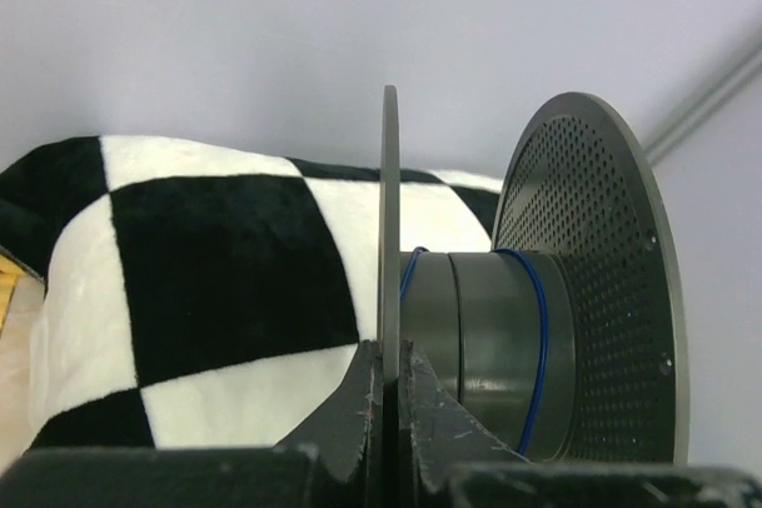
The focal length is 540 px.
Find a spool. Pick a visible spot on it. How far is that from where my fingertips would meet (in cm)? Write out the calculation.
Where the fingertips would meet: pixel (394, 353), depth ≈ 14.9 cm
Spool: pixel (582, 239), depth ≈ 16.8 cm
Forward = object depth − fingertip depth = 16.8 − 14.9 = 1.9 cm
Right of the fingertips ≈ 5.8 cm
Down from the fingertips ≈ -3.3 cm
Straight-line distance = √(forward² + right² + down²) = √(1.9² + 5.8² + (-3.3)²) = 6.9 cm
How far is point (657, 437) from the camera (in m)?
0.125
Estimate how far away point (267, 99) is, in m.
0.518
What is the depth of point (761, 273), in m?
0.709
